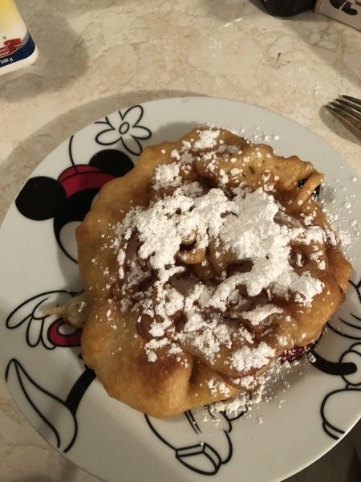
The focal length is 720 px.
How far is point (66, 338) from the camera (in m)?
0.45
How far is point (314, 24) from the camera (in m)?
0.60
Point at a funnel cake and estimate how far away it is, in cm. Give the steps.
Location: (204, 271)
Opposite edges: (112, 396), (290, 157)
Apparent size = sqrt((290 - 112)**2 + (396 - 157)**2) = 298 px
Real size ~ 18.0 cm
Distance = focal length * real size / apparent size = 720 * 18.0 / 298 = 43.5 cm
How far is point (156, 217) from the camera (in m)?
0.44
